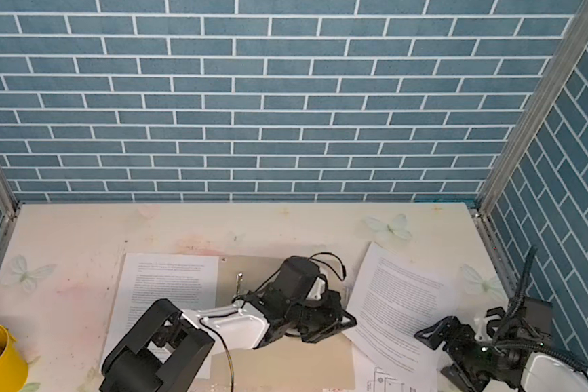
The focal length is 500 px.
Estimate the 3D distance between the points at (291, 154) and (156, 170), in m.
0.33
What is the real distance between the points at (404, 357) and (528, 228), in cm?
44.0
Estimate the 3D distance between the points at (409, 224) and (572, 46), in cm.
47.5
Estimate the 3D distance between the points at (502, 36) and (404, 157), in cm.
31.4
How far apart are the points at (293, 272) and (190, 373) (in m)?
0.28
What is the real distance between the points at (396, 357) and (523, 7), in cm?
68.9
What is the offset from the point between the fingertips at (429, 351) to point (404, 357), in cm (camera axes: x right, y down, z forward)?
-2.6, 2.2, 5.7
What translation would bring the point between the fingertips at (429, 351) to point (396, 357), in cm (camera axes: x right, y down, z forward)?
-4.2, 2.2, 5.7
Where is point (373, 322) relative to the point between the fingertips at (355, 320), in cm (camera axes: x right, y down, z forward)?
5.3, 1.3, 6.0
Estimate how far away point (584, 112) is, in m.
0.95
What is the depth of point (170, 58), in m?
0.98
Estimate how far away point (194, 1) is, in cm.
90.0
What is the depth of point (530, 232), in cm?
110.6
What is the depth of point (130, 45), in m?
0.96
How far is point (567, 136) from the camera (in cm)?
98.3
